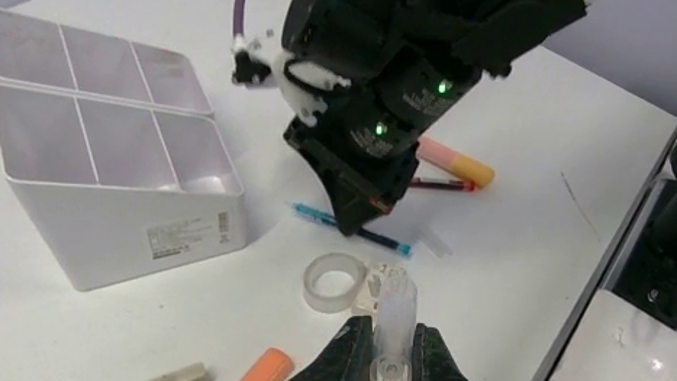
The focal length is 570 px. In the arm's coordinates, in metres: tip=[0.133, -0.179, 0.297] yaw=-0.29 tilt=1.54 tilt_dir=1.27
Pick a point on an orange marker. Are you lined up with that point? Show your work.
Orange marker: at (273, 368)
Going straight down, the gripper lands at: (392, 335)
Error right in the image ≈ -0.055 m
Error up in the image ≈ 0.124 m (as if seen from straight overhead; perspective puts the point's pixel below the landing spot)
Image right, in the arm's axes = (cos(yaw), sin(yaw)) = (cos(-0.29), sin(-0.29)) = (0.958, -0.286)
Image up, in the arm's axes = (-sin(yaw), cos(yaw)) = (0.286, 0.958)
Move = error right × image right + error up × image up = -0.055 × (0.958, -0.286) + 0.124 × (0.286, 0.958) = (-0.017, 0.135) m
Target = tip + move = (0.133, -0.179) + (-0.017, 0.135) = (0.116, -0.044) m
Distance to move = √((-0.017)² + 0.135²) = 0.136 m
Lined up (within 0.02 m)? 0.136 ≥ 0.02, so no
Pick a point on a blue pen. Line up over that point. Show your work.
Blue pen: at (302, 209)
Going straight down, the gripper lands at: (392, 335)
Error right in the image ≈ -0.053 m
Error up in the image ≈ 0.291 m
Image right, in the arm's axes = (cos(yaw), sin(yaw)) = (cos(-0.29), sin(-0.29)) = (0.958, -0.286)
Image up, in the arm's axes = (-sin(yaw), cos(yaw)) = (0.286, 0.958)
Move = error right × image right + error up × image up = -0.053 × (0.958, -0.286) + 0.291 × (0.286, 0.958) = (0.032, 0.294) m
Target = tip + move = (0.133, -0.179) + (0.032, 0.294) = (0.165, 0.115) m
Distance to move = √(0.032² + 0.294²) = 0.296 m
Lined up before the move (within 0.02 m)? 0.296 ≥ 0.02, so no
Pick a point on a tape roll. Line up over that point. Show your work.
Tape roll: at (331, 262)
Going straight down, the gripper lands at: (392, 335)
Error right in the image ≈ -0.021 m
Error up in the image ≈ 0.230 m
Image right, in the arm's axes = (cos(yaw), sin(yaw)) = (cos(-0.29), sin(-0.29)) = (0.958, -0.286)
Image up, in the arm's axes = (-sin(yaw), cos(yaw)) = (0.286, 0.958)
Move = error right × image right + error up × image up = -0.021 × (0.958, -0.286) + 0.230 × (0.286, 0.958) = (0.046, 0.226) m
Target = tip + move = (0.133, -0.179) + (0.046, 0.226) = (0.179, 0.047) m
Distance to move = √(0.046² + 0.226²) = 0.231 m
Lined up before the move (within 0.02 m)? 0.231 ≥ 0.02, so no
